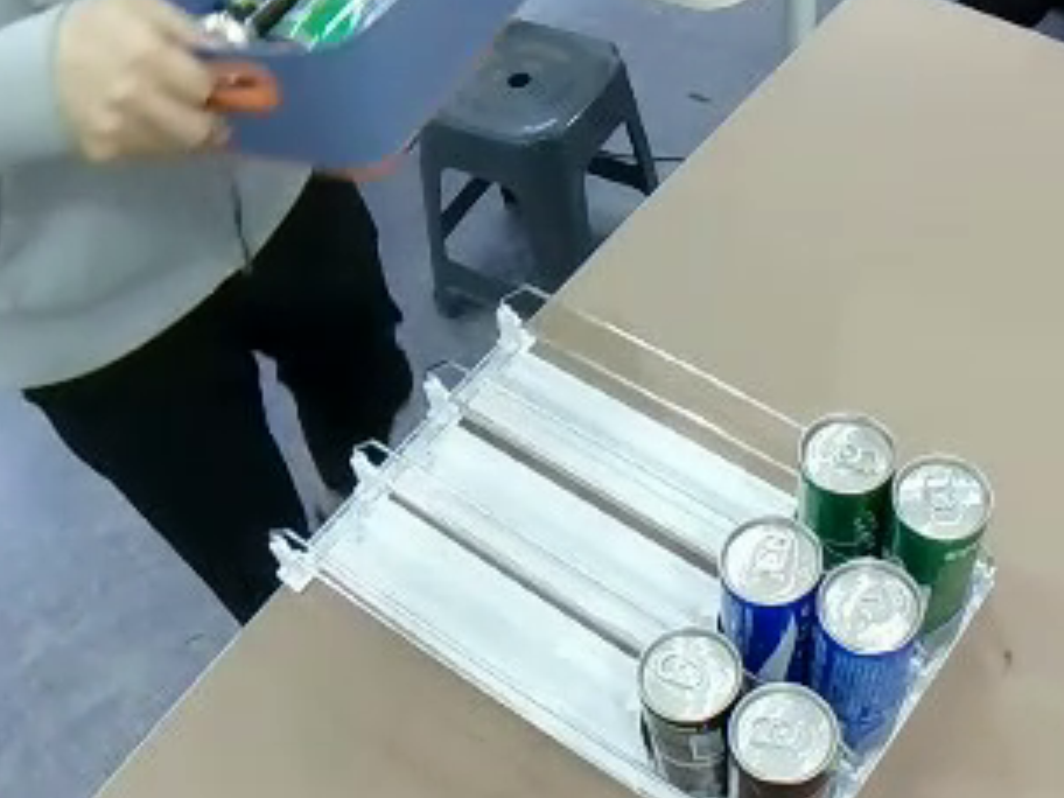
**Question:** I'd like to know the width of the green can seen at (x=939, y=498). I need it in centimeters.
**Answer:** 4 cm

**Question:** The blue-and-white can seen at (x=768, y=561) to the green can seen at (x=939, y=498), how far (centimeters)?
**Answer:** 10 cm

